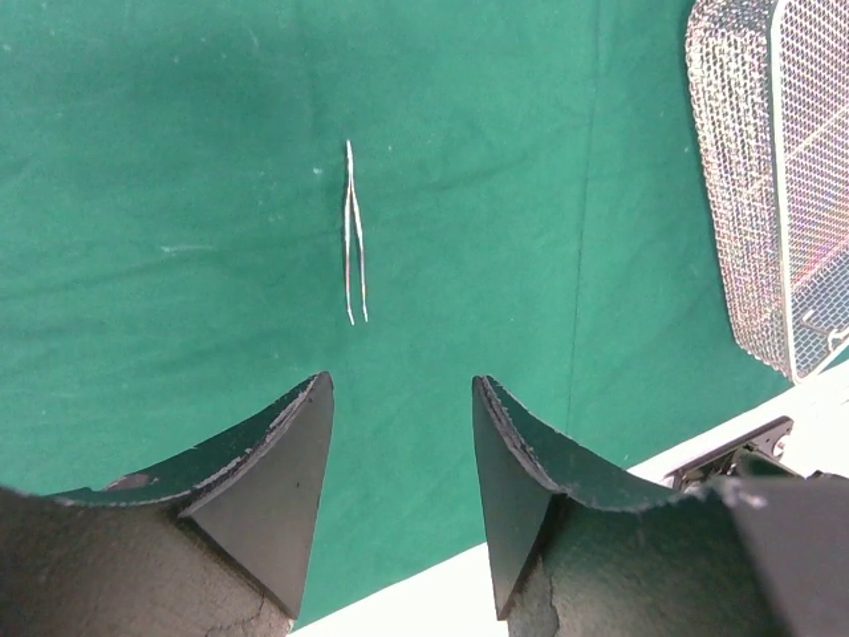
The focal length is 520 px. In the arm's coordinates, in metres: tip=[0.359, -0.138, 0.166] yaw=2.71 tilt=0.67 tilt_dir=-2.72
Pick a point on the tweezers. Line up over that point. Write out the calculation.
Tweezers: pixel (352, 206)
Where the gripper would land: (284, 259)
Gap right in the image ≈ 0.038 m
Gap up in the image ≈ 0.025 m
Image right, in the arm's axes = (cos(yaw), sin(yaw)) = (cos(2.71), sin(2.71)) = (-0.908, 0.418)
Image up, in the arm's axes = (-sin(yaw), cos(yaw)) = (-0.418, -0.908)
Move = gap right × image right + gap up × image up = 0.038 × (-0.908, 0.418) + 0.025 × (-0.418, -0.908) = (-0.045, -0.007) m
Goal = tip + move = (0.359, -0.138) + (-0.045, -0.007) = (0.314, -0.145) m
Length of the move = √((-0.045)² + (-0.007)²) = 0.046 m
Lined up before the move (within 0.02 m)? 0.046 ≥ 0.02, so no
